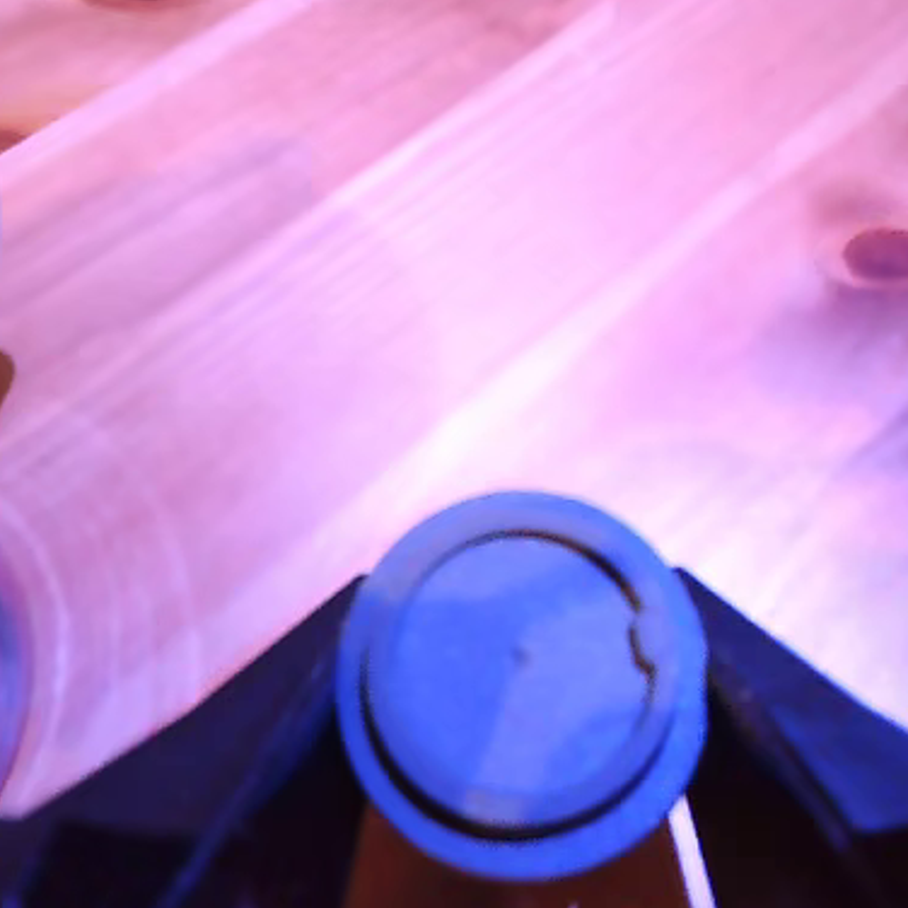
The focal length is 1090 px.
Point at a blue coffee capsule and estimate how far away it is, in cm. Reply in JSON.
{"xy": [522, 655], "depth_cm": 9.7}
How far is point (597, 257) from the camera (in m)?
0.183
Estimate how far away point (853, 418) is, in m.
0.167
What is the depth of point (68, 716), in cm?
14.6
